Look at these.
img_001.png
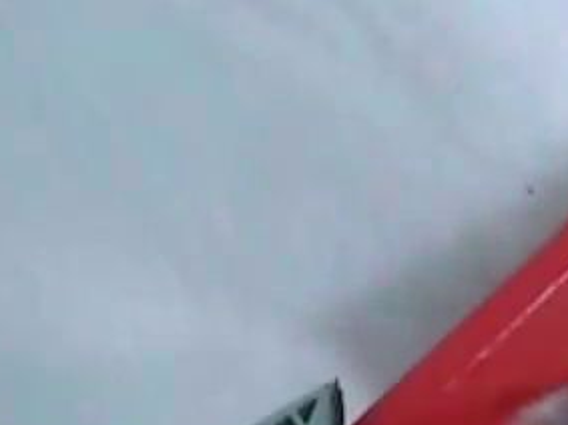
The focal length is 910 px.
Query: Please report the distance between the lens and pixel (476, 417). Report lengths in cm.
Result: 11.4 centimetres or so.
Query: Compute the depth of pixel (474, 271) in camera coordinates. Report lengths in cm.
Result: Pixel (474, 271) sits about 11.6 centimetres away.
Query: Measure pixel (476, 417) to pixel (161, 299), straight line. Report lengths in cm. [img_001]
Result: It comes to 4.4 centimetres.
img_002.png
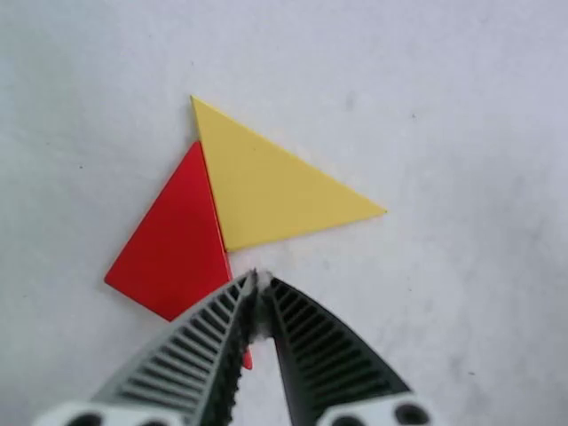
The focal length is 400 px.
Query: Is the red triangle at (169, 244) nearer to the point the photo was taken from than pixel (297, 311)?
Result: No
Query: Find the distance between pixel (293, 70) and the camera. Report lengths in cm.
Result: Somewhere near 16.3 centimetres.
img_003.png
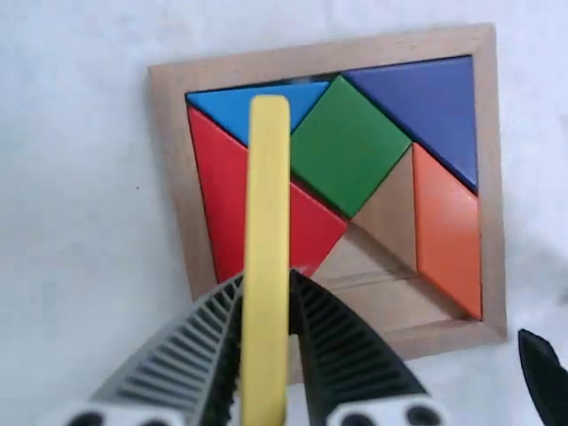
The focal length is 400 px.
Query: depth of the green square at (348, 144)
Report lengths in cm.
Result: It's roughly 13.5 centimetres from the lens.
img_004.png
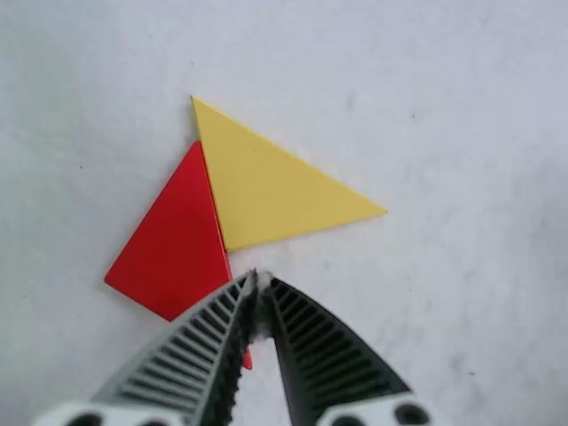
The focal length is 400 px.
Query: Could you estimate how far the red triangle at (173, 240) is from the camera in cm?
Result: It's roughly 15.9 centimetres from the lens.
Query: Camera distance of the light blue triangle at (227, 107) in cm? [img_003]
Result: 12.8 centimetres from the camera.
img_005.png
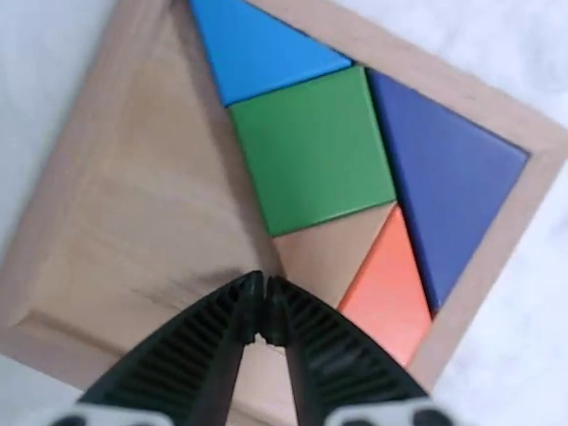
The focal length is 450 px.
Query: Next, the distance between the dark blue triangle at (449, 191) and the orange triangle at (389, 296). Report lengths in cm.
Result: About 3.2 centimetres apart.
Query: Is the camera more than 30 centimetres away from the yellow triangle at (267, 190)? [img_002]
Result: No
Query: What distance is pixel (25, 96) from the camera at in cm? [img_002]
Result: Maybe 16.5 centimetres.
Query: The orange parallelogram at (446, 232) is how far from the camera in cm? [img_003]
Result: 14.5 centimetres from the camera.
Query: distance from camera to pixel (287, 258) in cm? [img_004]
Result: Maybe 15.9 centimetres.
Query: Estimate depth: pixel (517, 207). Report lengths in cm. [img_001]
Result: Maybe 11.3 centimetres.
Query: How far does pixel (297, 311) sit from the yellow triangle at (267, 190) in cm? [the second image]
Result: My estimate is 5.9 centimetres.
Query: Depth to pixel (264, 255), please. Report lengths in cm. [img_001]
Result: 11.8 centimetres from the camera.
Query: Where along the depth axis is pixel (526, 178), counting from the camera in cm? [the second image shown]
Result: The depth is 16.0 centimetres.
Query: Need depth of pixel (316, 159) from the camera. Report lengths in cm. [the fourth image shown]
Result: I'd estimate 16.1 centimetres.
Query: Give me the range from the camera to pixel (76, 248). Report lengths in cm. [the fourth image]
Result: About 16.1 centimetres.
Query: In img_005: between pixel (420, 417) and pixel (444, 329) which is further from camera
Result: Pixel (444, 329) sits farther back.
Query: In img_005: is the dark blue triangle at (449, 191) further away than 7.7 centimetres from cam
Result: Yes
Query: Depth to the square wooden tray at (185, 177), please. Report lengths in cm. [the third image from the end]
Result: 13.0 centimetres or so.
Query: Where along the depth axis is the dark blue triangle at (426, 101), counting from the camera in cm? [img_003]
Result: Close to 13.3 centimetres.
